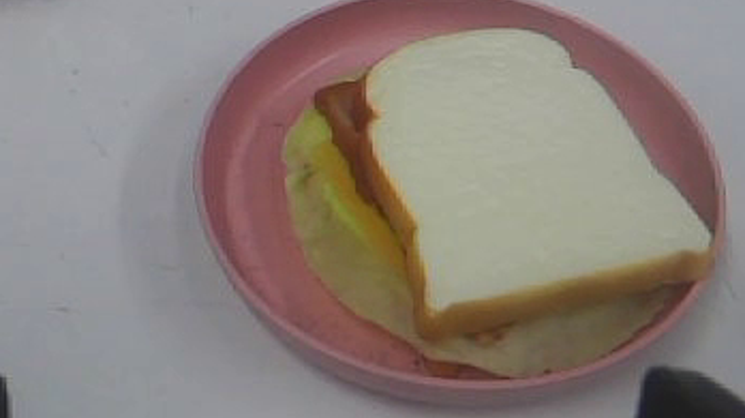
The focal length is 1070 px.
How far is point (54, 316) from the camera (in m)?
0.42
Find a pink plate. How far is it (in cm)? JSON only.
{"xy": [343, 39], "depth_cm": 48.9}
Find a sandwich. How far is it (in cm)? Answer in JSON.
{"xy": [480, 206], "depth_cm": 38.8}
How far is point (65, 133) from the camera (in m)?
0.48
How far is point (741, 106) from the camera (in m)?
0.50
